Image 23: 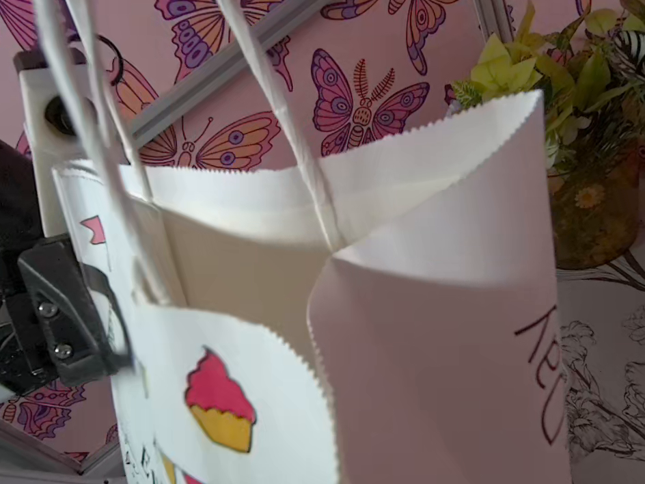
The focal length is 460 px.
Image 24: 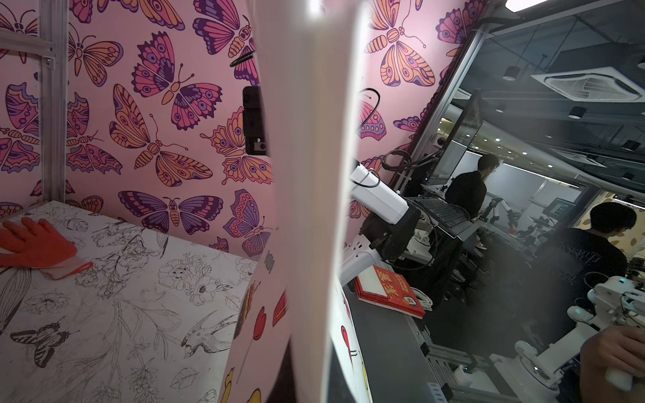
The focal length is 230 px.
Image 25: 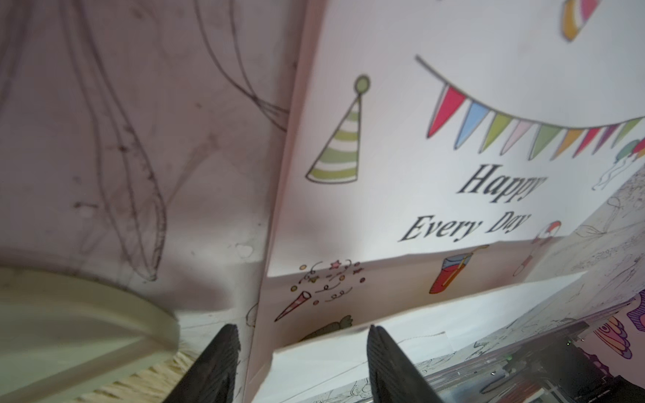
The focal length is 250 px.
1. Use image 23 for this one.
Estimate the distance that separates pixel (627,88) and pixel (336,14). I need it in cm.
39.5
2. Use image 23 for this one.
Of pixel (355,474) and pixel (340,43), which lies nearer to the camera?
pixel (355,474)
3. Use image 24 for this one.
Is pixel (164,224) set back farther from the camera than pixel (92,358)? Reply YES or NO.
YES
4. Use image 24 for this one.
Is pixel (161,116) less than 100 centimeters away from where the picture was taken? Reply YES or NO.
YES
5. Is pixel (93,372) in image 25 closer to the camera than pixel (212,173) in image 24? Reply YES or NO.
YES
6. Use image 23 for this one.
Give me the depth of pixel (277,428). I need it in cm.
11.3
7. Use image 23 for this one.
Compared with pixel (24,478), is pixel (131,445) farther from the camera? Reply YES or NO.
NO
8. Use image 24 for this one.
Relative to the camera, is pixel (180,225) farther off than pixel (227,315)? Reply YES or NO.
YES
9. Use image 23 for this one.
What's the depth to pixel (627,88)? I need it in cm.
49.9
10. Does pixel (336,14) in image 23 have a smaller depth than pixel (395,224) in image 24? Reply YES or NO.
NO
